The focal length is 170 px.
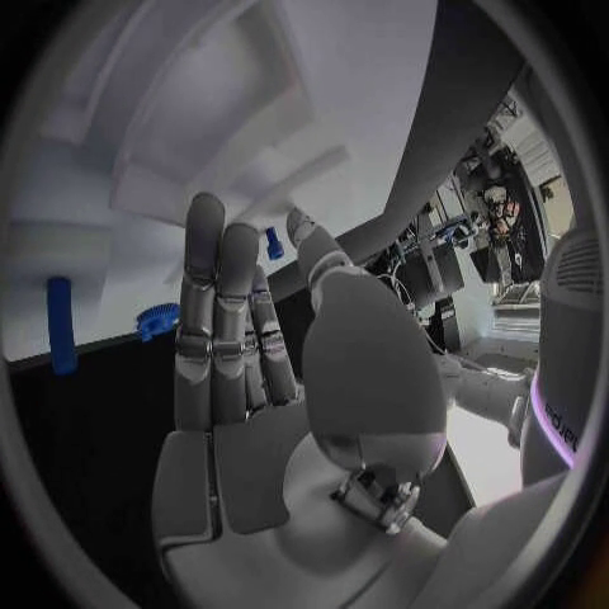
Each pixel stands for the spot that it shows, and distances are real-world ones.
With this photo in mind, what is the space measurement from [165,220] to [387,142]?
14.9 centimetres

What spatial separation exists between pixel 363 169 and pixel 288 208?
0.212 ft

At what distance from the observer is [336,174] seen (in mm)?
108

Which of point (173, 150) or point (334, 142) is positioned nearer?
point (173, 150)

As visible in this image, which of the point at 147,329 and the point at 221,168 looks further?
the point at 147,329

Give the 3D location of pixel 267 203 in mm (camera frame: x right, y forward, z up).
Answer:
(-22, 106, 54)

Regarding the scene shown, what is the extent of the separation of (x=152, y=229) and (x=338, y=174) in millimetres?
126

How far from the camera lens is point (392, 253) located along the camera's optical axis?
1195 mm

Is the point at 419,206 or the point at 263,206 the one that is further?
the point at 419,206

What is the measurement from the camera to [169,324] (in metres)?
0.19

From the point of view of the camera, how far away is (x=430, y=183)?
173 millimetres

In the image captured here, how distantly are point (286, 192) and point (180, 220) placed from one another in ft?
0.22

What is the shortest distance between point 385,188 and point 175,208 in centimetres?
18.5

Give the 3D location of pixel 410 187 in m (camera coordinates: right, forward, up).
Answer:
(0.140, 0.171, 0.118)

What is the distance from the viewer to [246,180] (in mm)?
83

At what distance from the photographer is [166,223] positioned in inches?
3.13

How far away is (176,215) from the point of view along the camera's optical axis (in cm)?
7.9

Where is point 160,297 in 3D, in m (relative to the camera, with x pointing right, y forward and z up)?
(-0.159, 0.157, 0.006)

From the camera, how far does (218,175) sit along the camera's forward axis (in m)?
0.07

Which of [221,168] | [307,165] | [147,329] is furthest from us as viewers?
[147,329]

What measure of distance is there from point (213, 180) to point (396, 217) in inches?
12.25

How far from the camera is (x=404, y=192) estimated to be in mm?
181

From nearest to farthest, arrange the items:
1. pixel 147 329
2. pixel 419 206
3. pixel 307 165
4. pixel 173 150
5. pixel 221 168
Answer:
pixel 173 150
pixel 221 168
pixel 307 165
pixel 147 329
pixel 419 206
